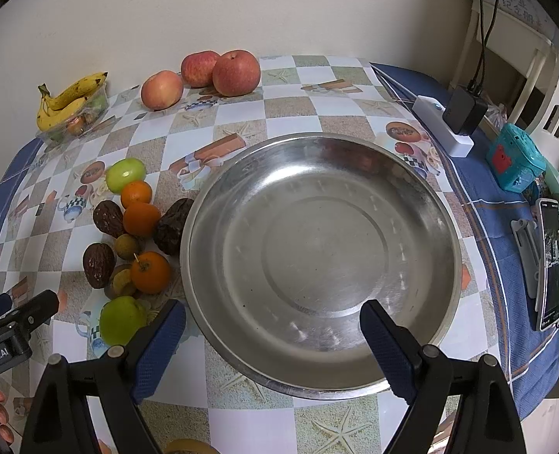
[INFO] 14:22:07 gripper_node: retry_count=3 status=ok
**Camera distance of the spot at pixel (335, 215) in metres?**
0.221 m

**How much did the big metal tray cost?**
I can't tell its price from the photo.

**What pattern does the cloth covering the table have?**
It has a checked pattern with printed starfish and cups.

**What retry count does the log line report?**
3 retries

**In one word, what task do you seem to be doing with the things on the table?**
Sorting

